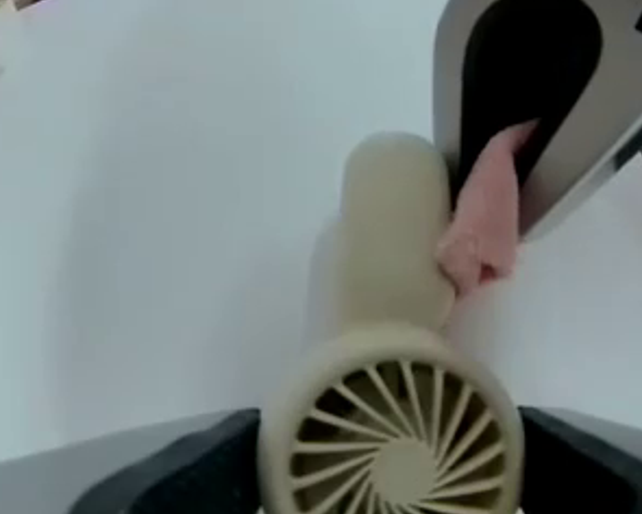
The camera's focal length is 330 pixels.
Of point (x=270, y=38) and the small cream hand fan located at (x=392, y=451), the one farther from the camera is point (x=270, y=38).
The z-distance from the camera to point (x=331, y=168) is 15.1 centimeters.
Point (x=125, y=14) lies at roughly 22.3 centimeters from the camera.
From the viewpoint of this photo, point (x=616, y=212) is 13.1 centimeters away.
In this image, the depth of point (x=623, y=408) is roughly 9.8 centimeters.
